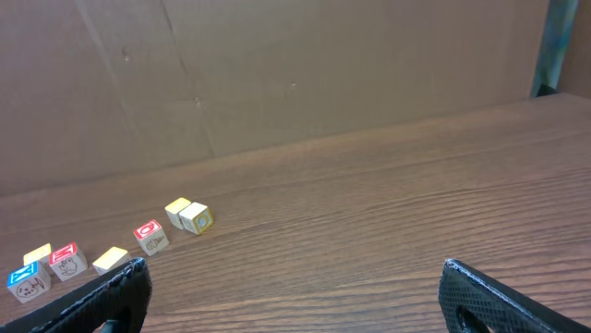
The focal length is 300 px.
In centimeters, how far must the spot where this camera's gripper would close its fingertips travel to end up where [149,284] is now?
4.6

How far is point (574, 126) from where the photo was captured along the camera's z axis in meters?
0.483

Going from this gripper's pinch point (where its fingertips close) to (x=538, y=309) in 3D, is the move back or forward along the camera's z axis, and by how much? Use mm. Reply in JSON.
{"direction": "back", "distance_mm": 32}

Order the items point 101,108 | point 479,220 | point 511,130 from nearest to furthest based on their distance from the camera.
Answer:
1. point 479,220
2. point 511,130
3. point 101,108

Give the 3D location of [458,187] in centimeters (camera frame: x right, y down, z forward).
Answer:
(22.4, 3.0, 40.3)

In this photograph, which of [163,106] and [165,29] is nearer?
[165,29]

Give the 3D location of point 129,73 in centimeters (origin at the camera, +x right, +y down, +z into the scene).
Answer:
(-30.7, -17.2, 56.0)

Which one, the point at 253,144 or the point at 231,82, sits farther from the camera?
the point at 253,144

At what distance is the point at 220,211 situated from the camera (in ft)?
1.503

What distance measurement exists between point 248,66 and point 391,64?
27.3 centimetres

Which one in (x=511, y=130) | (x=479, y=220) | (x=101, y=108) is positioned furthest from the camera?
(x=101, y=108)

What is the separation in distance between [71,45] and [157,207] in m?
0.336

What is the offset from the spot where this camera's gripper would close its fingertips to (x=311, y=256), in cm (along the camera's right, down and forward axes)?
(2.2, 6.9, 24.7)

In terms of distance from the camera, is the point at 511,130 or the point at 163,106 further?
the point at 163,106

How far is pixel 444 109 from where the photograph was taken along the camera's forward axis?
2.026 ft

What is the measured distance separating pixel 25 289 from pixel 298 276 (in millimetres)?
332

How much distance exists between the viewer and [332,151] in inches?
22.13

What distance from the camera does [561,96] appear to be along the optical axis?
0.589 metres

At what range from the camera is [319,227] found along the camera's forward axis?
383mm

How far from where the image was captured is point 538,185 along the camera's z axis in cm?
37.5

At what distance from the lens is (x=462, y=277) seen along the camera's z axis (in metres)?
0.082

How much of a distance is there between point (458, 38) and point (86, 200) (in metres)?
0.774

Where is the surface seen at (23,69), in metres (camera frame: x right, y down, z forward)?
(-0.503, -0.178, 0.555)

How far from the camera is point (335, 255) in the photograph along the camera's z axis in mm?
336

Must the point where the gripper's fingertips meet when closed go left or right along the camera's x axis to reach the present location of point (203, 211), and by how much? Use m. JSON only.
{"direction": "left", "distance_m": 0.123}

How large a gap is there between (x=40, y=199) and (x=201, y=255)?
1.575 feet

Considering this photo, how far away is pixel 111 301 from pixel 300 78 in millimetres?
543
